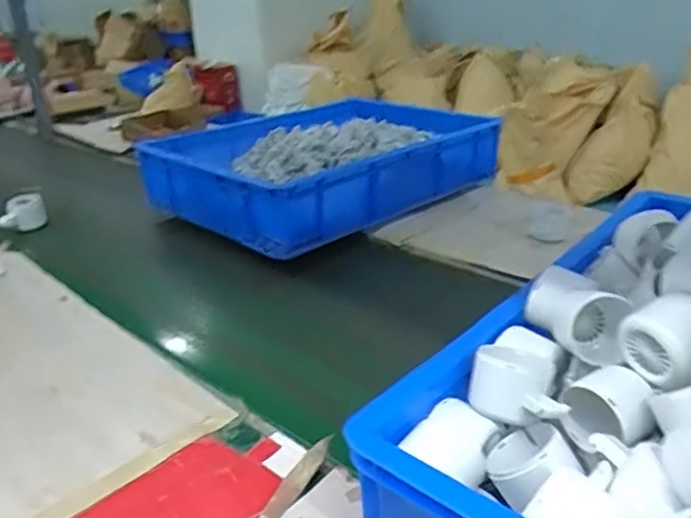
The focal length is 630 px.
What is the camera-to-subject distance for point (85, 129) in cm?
185.2

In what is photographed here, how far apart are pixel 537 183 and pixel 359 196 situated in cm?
196.6

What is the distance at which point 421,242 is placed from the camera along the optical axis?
3.335 feet

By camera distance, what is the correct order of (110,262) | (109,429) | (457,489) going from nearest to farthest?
1. (457,489)
2. (109,429)
3. (110,262)

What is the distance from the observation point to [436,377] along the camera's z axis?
50.6 centimetres

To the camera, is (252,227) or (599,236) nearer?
(599,236)

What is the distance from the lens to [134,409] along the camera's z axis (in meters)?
0.660

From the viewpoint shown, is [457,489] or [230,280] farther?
[230,280]

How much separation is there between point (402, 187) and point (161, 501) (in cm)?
67.3

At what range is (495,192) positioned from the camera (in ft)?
3.925

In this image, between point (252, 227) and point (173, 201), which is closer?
point (252, 227)

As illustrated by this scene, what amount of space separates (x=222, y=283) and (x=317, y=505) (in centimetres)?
64.9

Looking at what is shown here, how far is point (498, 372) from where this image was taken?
1.538ft

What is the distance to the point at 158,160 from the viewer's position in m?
1.087

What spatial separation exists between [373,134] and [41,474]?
2.466 feet

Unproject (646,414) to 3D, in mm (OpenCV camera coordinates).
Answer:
(212, 110, 444)

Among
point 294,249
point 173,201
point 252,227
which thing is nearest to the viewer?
point 294,249

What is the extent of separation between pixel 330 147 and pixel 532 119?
1927mm

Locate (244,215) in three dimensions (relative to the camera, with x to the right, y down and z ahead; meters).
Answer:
(-0.165, -0.072, 1.033)

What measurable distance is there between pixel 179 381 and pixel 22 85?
1850 mm

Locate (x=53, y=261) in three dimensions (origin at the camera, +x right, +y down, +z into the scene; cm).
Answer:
(-60.9, 0.6, 131.8)

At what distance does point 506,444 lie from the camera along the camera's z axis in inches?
19.07

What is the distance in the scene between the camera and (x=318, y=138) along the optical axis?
3.542 ft
